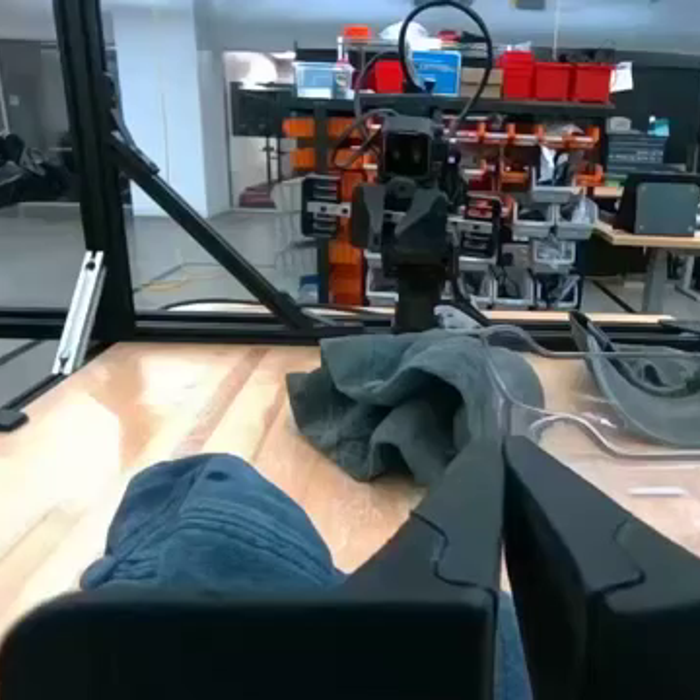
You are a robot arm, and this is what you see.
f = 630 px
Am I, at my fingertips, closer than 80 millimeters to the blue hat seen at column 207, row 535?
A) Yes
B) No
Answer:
B
